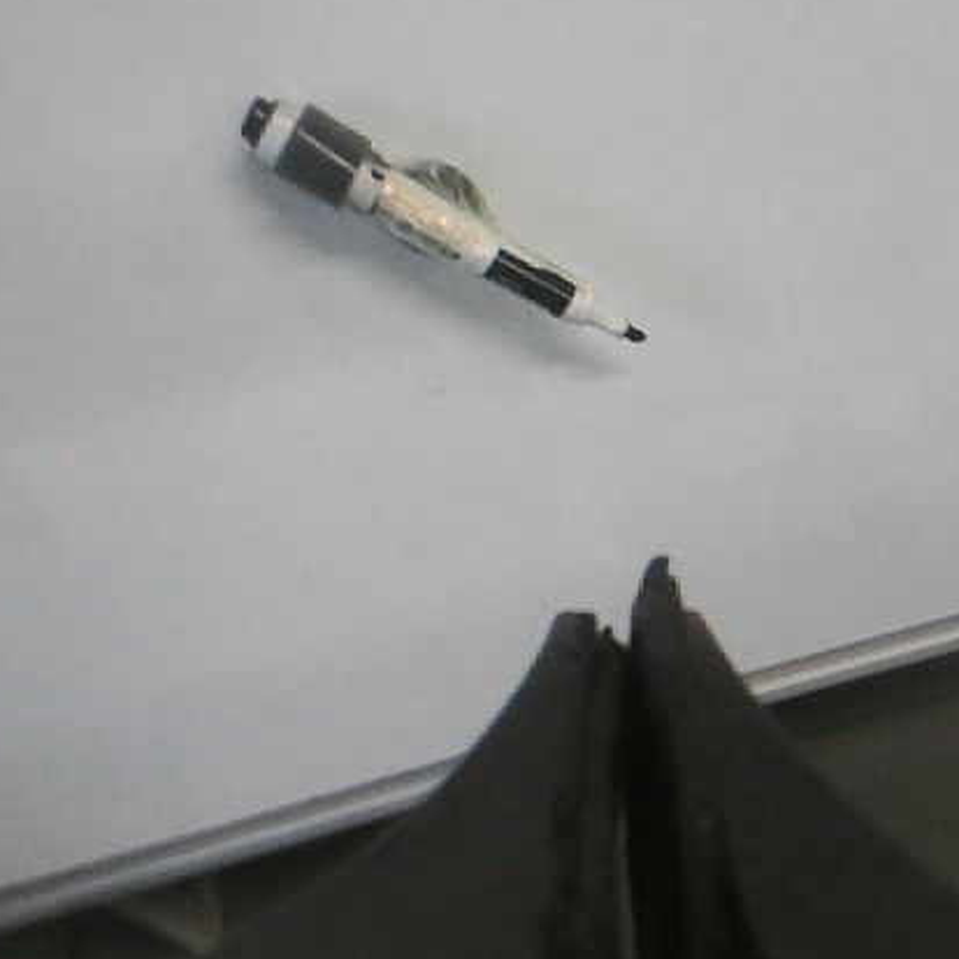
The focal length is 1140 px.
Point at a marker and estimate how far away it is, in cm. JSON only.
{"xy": [433, 207], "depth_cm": 34.2}
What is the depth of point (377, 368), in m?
0.385
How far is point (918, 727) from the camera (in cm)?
118.3
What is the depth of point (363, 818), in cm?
45.5
